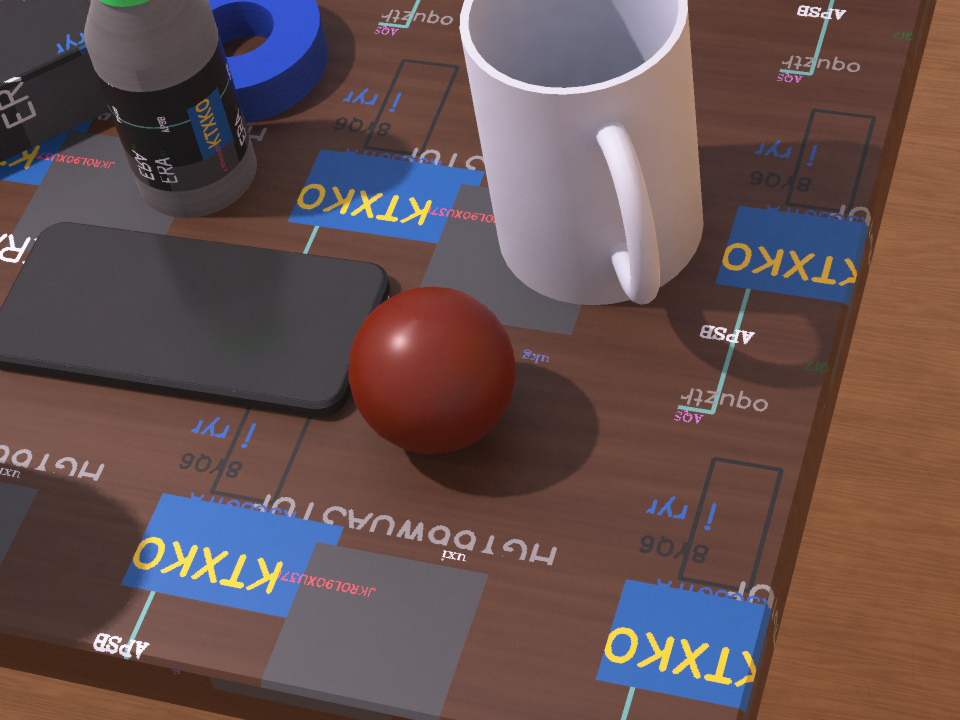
What is the depth value of the spot at pixel (875, 134)? (Unit: cm) Use a full sentence. The distance between the lens and the spot at pixel (875, 134) is 82.0cm.
Estimate depth: the ball seen at (431, 370). (Unit: cm) Use a full sentence. Relative to the camera, the ball seen at (431, 370) sits at a depth of 71.2cm.
How far away from the viewer does the phone seen at (189, 317) sit? (Unit: cm) Use a full sentence. The camera's distance to the phone seen at (189, 317) comes out to 79.6cm.
Give the depth of the mug seen at (587, 141) relative to the camera. (Unit: cm) Use a full sentence. The z-distance from the camera to the mug seen at (587, 141) is 72.0cm.
Between the ball seen at (431, 370) and the spot at pixel (911, 74), what's the distance? (Unit: cm) Use a full sentence. The vector from the ball seen at (431, 370) to the spot at pixel (911, 74) has a length of 25.8cm.
Find the distance between the spot at pixel (911, 74) and the camera. (Unit: cm) Use a full sentence. Seen from the camera, the spot at pixel (911, 74) lies at a depth of 85.2cm.
Tell me how far it is between the phone seen at (189, 317) and the mug seen at (587, 141). (Unit: cm) Use a full sentence. The real-world distance between the phone seen at (189, 317) and the mug seen at (587, 141) is approximately 17.0cm.
Check: the spot at pixel (63, 331) nearer than 170cm to camera? True or false? true
